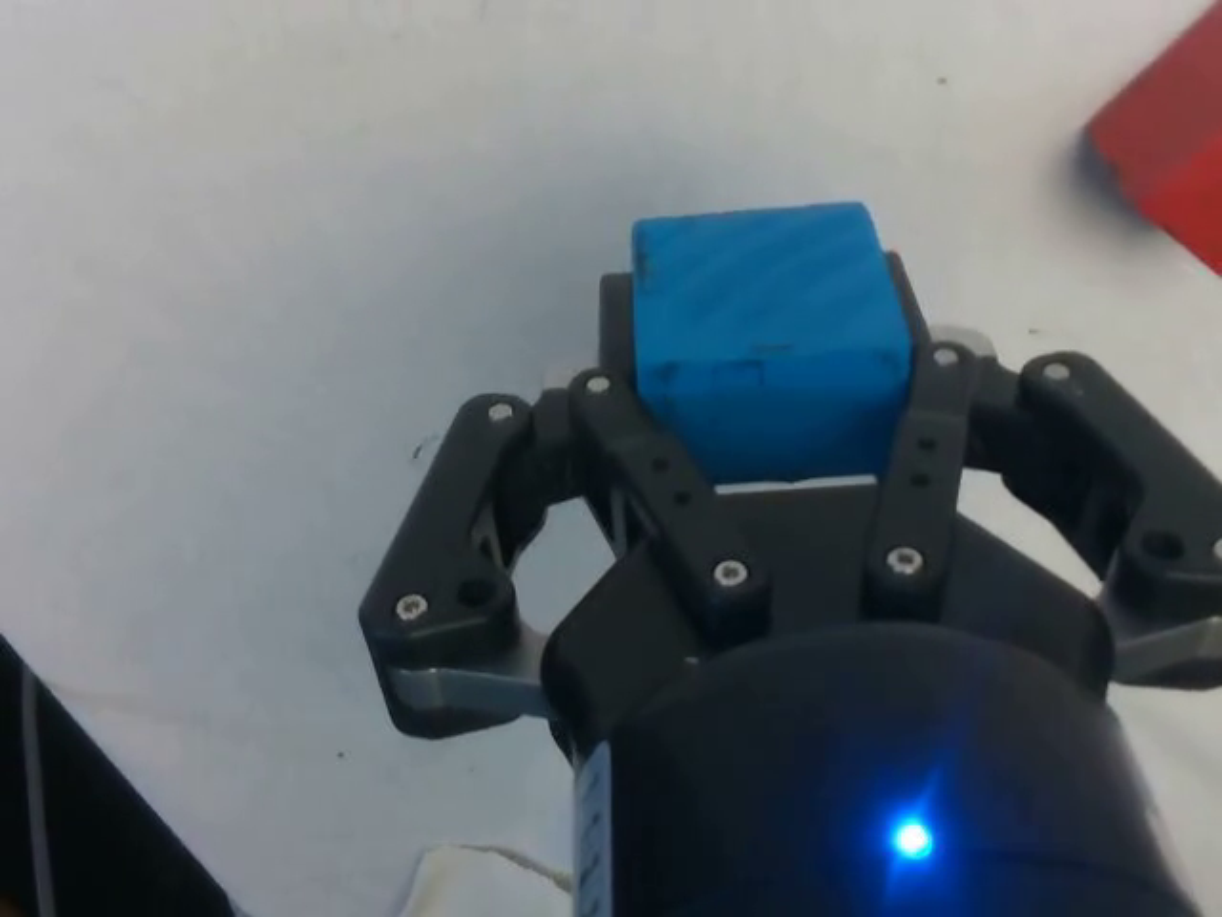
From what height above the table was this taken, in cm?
33.8 centimeters
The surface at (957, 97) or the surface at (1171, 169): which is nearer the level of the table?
The surface at (957, 97)
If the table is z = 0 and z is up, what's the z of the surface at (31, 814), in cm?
4.9 centimeters
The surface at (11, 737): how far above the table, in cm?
2.5 centimeters
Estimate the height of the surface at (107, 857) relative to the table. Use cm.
3.6 centimeters
